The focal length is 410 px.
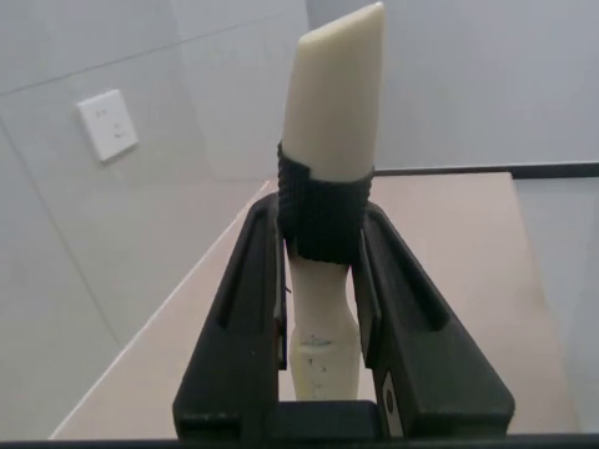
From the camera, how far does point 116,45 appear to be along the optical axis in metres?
0.563

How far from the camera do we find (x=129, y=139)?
58.5 cm

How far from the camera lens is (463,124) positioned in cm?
217.8

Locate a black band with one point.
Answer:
(325, 212)

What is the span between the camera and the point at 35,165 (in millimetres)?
451

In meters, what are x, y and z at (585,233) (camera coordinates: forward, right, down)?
(1.996, 1.394, 0.046)

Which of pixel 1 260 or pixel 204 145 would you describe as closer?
pixel 1 260

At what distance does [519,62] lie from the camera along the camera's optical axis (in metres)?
2.017

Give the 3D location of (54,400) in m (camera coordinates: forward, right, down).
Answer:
(0.482, -0.308, 0.221)

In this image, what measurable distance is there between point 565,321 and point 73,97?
1728 millimetres

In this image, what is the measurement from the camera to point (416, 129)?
85.02 inches

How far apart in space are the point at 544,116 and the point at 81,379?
7.844 ft

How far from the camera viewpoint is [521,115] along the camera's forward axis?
7.053 ft

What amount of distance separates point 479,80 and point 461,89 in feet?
0.324

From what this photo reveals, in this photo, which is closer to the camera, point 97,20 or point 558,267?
point 97,20

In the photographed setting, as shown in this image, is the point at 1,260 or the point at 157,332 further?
the point at 157,332

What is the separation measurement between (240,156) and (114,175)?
0.395 m

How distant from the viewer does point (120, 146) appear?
57.0 cm
